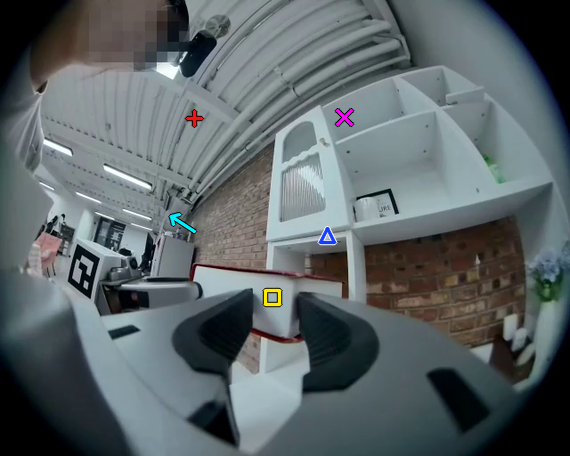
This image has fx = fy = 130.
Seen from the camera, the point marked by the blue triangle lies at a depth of 35.6 centimeters.
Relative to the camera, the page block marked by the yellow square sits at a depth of 9.7 centimeters.
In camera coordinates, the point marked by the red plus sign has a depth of 131.1 centimeters.
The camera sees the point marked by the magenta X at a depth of 53.0 centimeters.
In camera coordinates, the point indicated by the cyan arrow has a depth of 369.4 centimeters.
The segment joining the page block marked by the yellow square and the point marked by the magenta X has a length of 81.8 centimeters.
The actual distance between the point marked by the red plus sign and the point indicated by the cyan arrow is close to 356.7 centimeters.
